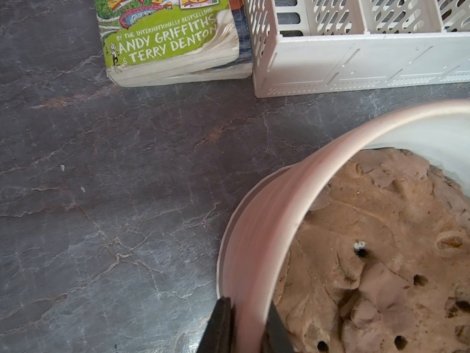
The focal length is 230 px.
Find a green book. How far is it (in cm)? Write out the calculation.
Location: (165, 22)
Edges: (100, 34), (233, 21)
Size in pixels = sqrt((233 - 100)^2 + (34 - 21)^2) = 134 px
Actual size: about 12.9 cm
Distance from the camera = focal length * actual size / size in pixels = 230 * 12.9 / 134 = 22.1 cm
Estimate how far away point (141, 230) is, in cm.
23.1
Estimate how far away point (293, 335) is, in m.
0.11
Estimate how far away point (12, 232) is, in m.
0.21
